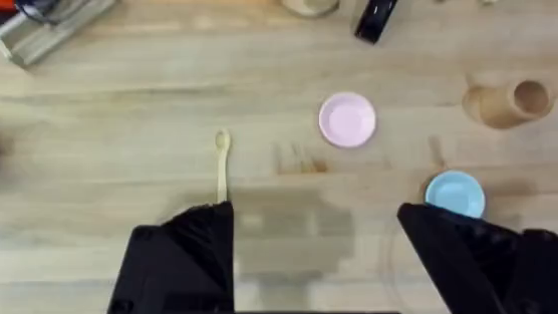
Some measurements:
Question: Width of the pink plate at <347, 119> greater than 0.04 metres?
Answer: yes

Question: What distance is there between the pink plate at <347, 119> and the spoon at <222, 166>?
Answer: ~0.191 metres

